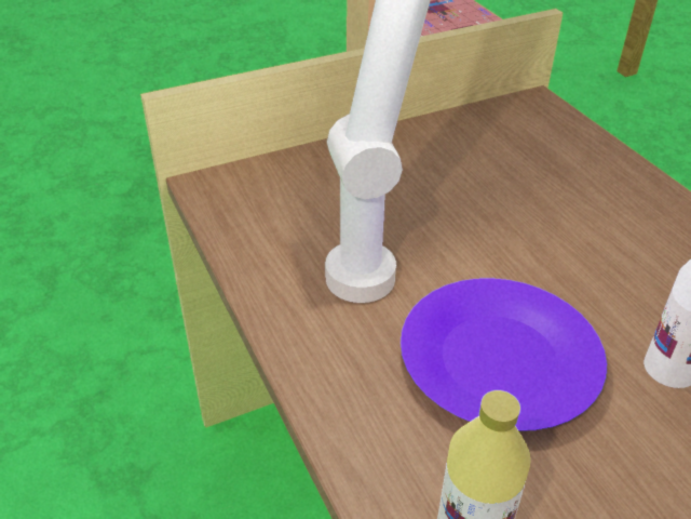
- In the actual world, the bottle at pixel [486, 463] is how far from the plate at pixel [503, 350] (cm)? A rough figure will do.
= 32
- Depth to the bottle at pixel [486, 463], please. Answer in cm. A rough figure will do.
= 59
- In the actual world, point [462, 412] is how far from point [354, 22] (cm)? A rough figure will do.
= 154
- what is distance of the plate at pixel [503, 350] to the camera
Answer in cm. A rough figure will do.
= 90
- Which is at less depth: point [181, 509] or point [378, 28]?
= point [378, 28]
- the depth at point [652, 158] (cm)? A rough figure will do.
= 236
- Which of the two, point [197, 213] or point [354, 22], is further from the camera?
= point [354, 22]
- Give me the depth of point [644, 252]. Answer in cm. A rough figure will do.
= 104
